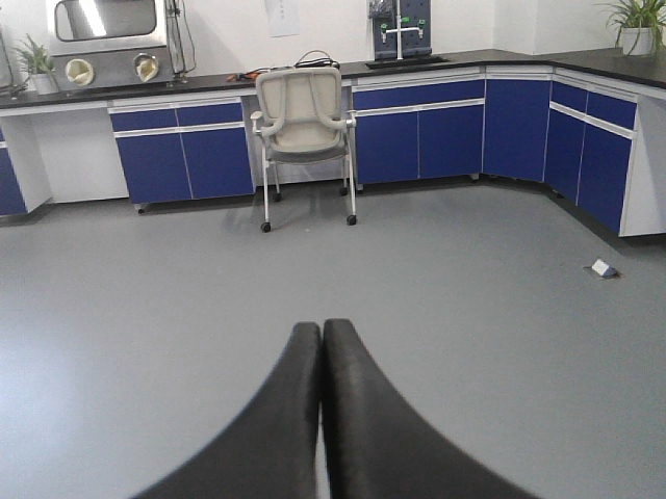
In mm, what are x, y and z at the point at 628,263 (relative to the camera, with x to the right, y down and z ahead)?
(1229, 149, 2057)

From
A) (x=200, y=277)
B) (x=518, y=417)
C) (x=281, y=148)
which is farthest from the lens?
(x=281, y=148)

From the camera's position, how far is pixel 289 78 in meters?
2.51

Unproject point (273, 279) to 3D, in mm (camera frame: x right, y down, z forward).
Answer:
(-211, 235, 2268)

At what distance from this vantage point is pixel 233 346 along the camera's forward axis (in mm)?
1800

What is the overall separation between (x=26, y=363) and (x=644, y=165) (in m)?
2.50

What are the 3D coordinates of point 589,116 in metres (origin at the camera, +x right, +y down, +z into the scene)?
(1.247, -0.509, 2.387)

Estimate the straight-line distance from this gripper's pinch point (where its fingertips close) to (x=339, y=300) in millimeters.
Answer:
1935

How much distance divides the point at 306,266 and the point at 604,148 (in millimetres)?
1426

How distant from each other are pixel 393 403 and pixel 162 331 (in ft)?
6.55

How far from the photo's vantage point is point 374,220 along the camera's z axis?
2802 millimetres

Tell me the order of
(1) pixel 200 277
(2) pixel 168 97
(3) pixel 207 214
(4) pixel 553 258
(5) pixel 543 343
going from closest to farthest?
(5) pixel 543 343, (4) pixel 553 258, (1) pixel 200 277, (2) pixel 168 97, (3) pixel 207 214

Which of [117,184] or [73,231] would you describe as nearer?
[73,231]

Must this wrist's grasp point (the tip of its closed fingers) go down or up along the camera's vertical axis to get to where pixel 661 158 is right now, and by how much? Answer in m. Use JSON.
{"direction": "up", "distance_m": 0.304}

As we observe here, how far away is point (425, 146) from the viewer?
3137 millimetres

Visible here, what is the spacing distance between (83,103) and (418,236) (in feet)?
6.72

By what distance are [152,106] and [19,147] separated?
916 millimetres

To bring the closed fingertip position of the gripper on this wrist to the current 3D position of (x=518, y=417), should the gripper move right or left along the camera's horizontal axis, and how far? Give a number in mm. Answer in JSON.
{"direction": "right", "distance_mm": 514}

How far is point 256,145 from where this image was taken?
321.4cm

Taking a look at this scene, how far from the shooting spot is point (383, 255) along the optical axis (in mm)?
2391

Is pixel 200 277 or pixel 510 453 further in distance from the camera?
pixel 200 277

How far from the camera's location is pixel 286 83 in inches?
99.18

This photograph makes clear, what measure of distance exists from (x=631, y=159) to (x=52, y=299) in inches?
99.91

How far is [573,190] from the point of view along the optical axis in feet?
8.32

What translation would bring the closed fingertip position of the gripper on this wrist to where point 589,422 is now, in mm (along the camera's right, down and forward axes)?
(676, 465, 1173)

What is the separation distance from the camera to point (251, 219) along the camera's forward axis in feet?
9.91
